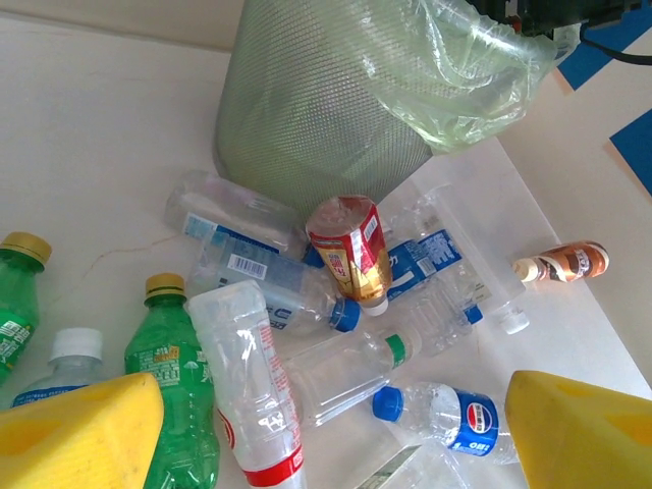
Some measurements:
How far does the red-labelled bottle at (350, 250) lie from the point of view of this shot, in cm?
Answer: about 34.7 cm
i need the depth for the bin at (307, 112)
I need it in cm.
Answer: about 31.7 cm
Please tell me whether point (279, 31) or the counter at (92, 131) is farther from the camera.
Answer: the counter at (92, 131)
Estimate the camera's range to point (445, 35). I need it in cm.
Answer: about 22.7 cm
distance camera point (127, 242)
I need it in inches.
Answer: about 14.3 in
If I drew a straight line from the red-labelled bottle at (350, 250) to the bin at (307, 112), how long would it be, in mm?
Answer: about 119 mm
